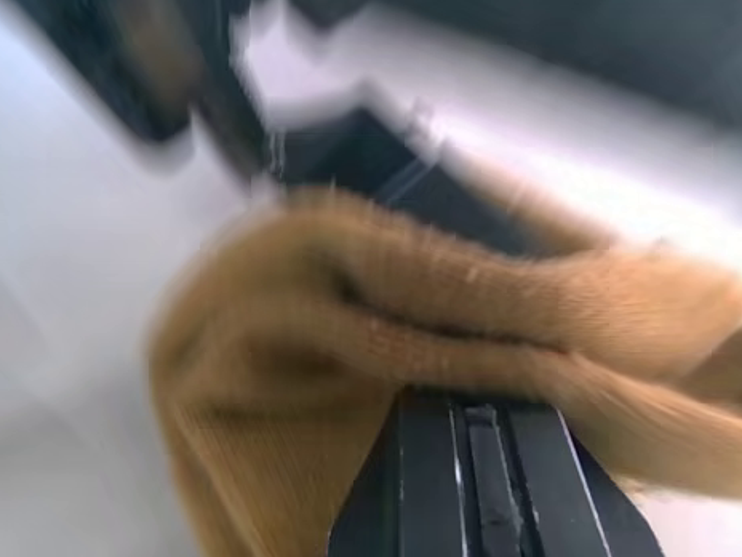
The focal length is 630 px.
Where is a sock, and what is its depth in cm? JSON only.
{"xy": [421, 327], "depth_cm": 8.1}
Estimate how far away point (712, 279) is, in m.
0.089
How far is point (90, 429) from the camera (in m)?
0.130
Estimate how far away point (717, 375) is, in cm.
9.5
